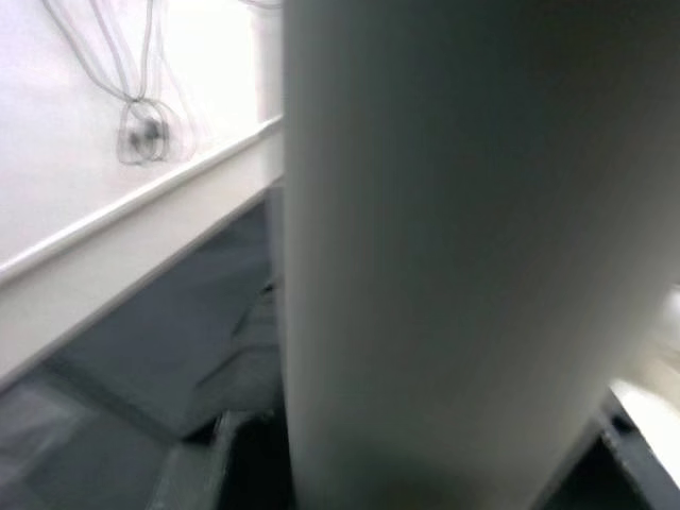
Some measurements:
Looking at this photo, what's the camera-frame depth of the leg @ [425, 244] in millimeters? Around 46 mm
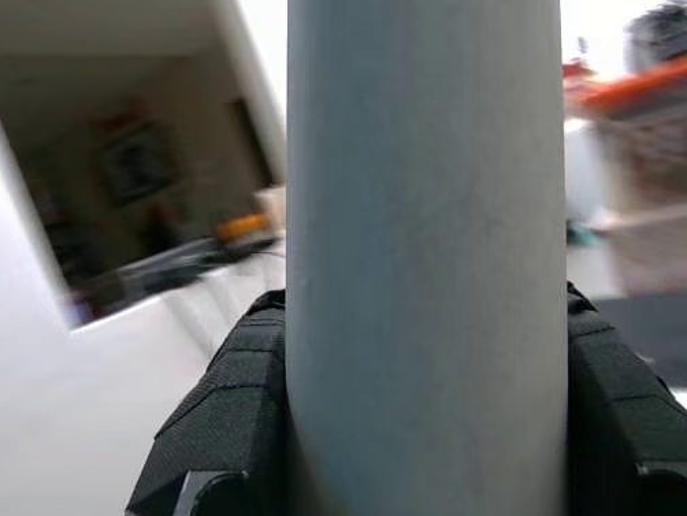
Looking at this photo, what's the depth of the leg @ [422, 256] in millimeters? Around 59 mm
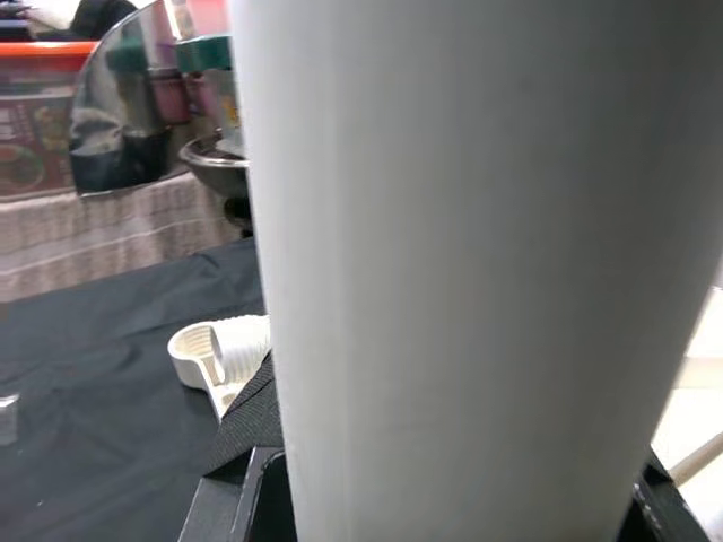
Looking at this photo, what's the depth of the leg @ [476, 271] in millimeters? Around 45 mm
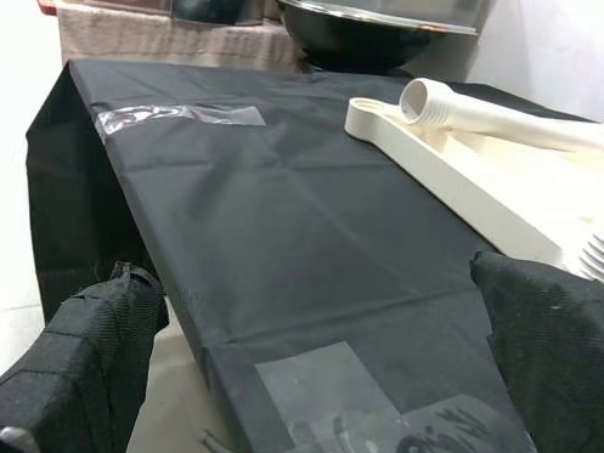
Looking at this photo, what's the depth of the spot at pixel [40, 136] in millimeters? Around 670 mm
